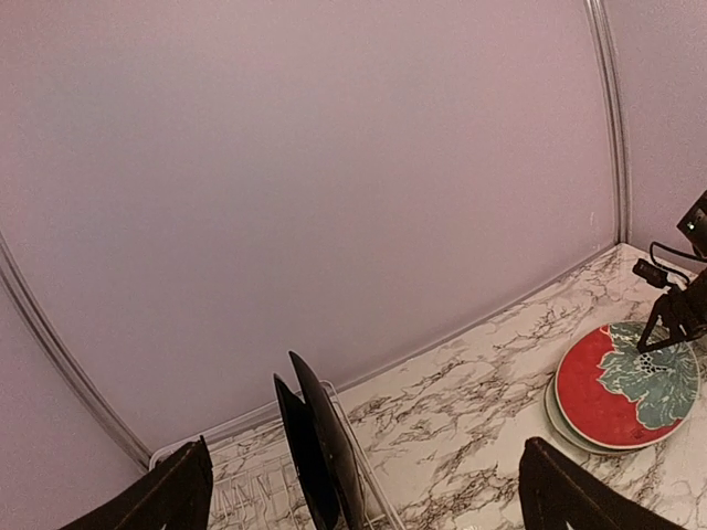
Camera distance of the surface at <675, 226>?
61.7 cm, roughly.
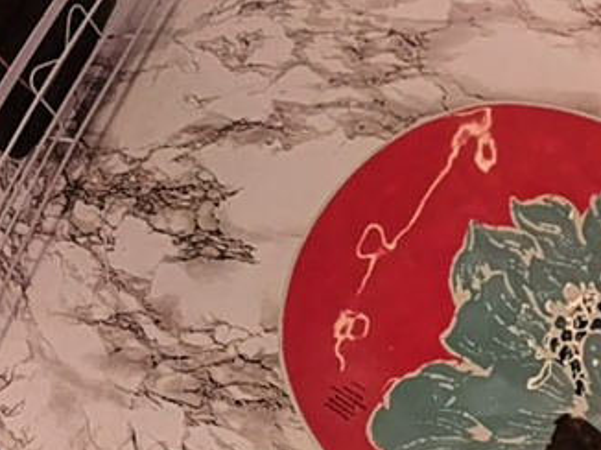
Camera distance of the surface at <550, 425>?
26.4 cm, roughly.
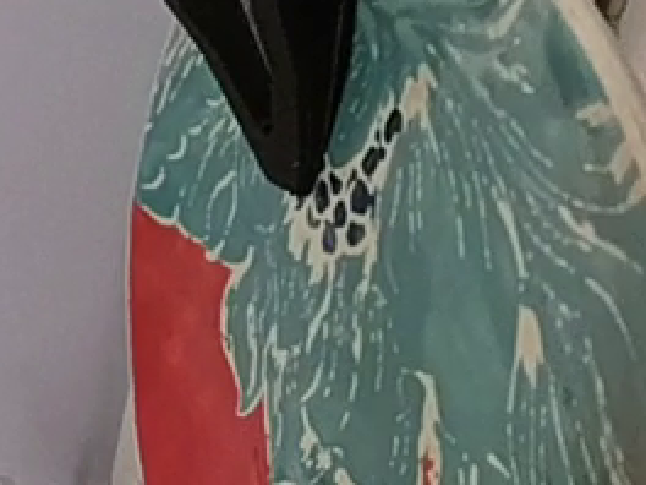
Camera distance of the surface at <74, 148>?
60.4 cm, roughly.
